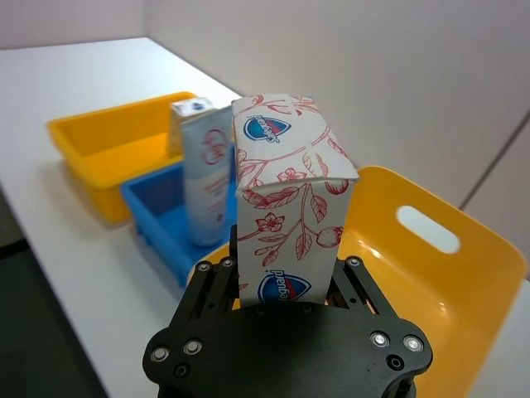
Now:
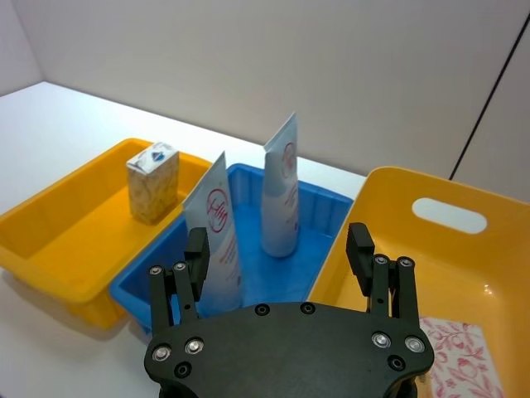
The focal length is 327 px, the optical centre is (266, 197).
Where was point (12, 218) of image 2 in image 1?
[79, 121]
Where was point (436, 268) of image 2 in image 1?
[403, 276]
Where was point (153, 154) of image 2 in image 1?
[194, 104]
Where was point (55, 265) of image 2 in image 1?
[97, 168]
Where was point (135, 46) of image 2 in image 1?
[221, 22]
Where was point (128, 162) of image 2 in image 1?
[173, 104]
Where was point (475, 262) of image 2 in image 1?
[439, 280]
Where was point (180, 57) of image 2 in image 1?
[252, 38]
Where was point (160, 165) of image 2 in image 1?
[197, 113]
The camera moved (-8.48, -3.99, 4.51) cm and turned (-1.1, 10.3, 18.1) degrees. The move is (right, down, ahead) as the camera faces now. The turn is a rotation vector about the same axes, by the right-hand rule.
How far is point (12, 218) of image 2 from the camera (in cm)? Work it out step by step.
Same point in image 1: (79, 121)
Lens distortion: small
Corrected for the turn = (79, 121) rotated by (1.1, -10.3, -18.1) degrees = (-28, 184)
Parallax in x = -28 - 12 = -40 px
Pixels from centre = -28 - 266 = -294 px
Depth = (focal length * move right - pixels from centre * move ahead) / parallax = (327 * (-8.48) - (-294) * 4.51) / (-40) = (-2772.96 - (-1325.94)) / (-40) = -1447.02 / (-40) = 36.2 cm
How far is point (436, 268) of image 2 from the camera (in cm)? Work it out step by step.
Same point in image 1: (403, 276)
Lens distortion: small
Corrected for the turn = (403, 276) rotated by (1.1, -10.3, -18.1) degrees = (354, 230)
Parallax in x = 354 - 436 = -82 px
Pixels from centre = 354 - 266 = 88 px
Depth = (focal length * move right - pixels from centre * move ahead) / parallax = (327 * (-8.48) - 88 * 4.51) / (-82) = (-2772.96 - 396.88) / (-82) = -3169.84 / (-82) = 38.7 cm
